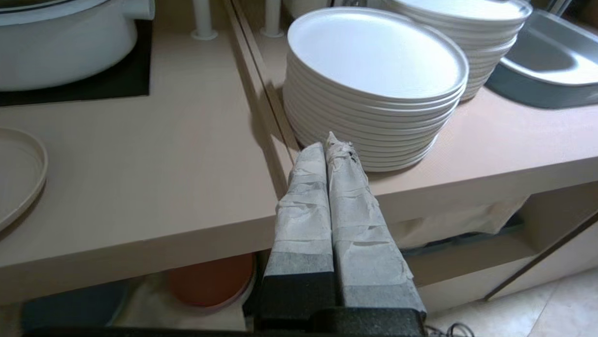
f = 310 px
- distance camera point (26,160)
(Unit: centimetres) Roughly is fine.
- ~38 centimetres.
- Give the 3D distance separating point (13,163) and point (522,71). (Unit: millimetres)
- ~807 millimetres.
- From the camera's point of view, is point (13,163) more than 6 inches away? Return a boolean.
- True
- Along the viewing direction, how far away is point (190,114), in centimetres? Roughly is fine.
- ~47 centimetres.
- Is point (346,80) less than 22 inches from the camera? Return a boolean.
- True
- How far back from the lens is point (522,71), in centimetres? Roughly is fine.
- ~57 centimetres.
